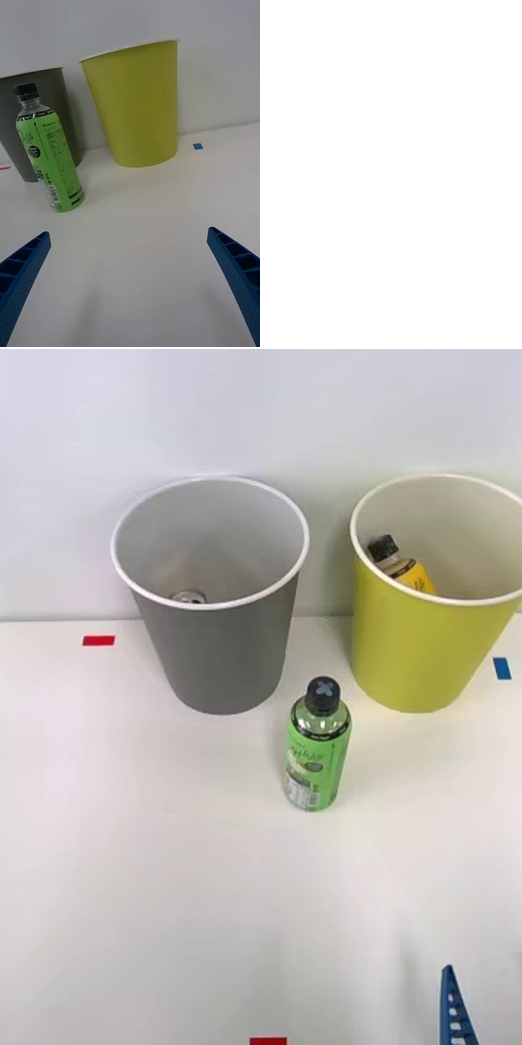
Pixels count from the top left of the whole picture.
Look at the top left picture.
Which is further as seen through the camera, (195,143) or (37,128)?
(195,143)

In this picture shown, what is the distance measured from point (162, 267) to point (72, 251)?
0.401 feet

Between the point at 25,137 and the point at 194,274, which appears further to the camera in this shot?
the point at 25,137

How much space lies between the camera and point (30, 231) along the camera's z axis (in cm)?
33.5

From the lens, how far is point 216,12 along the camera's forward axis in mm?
469

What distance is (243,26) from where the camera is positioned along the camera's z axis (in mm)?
482

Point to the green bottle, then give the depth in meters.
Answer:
(48,154), 0.316 meters

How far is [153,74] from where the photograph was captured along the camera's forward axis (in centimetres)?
38.0

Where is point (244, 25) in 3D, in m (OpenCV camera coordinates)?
(0.263, -0.339, 0.480)

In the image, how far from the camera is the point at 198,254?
0.241 meters

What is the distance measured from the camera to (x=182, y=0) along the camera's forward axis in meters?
0.460

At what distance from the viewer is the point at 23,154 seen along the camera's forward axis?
0.469m

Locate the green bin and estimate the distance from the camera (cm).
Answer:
(135, 103), 40.1 cm

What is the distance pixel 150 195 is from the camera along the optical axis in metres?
0.365

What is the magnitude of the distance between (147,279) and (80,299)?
0.239ft

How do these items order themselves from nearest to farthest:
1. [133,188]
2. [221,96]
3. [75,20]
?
1. [133,188]
2. [75,20]
3. [221,96]

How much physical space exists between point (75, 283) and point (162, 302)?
0.098 m

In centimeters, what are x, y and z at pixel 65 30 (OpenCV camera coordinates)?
(-15.1, -33.9, 49.7)

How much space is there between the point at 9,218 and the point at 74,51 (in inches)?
16.26
